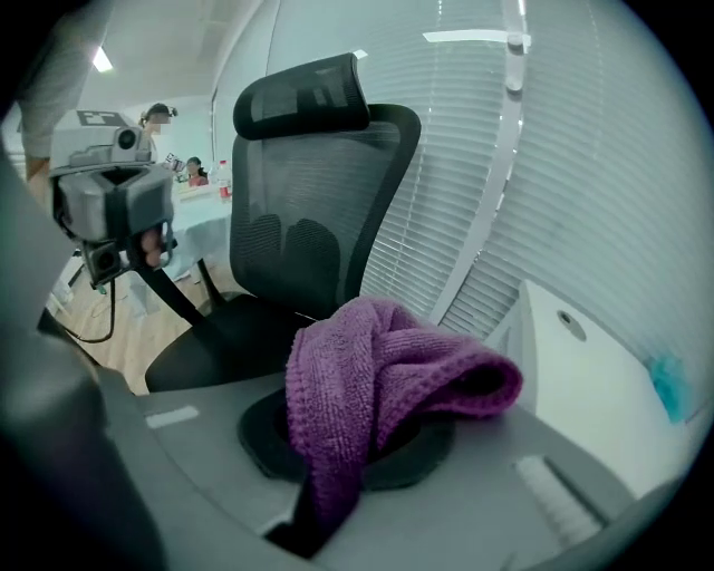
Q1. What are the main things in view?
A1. Towel, chair, blinds, gripper device, table, bottle, people

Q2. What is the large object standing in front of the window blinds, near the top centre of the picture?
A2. It is an office chair with a mesh back and a headrest.

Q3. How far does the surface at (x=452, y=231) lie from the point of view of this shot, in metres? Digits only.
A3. 0.339

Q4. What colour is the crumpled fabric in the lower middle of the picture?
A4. The fabric is purple.

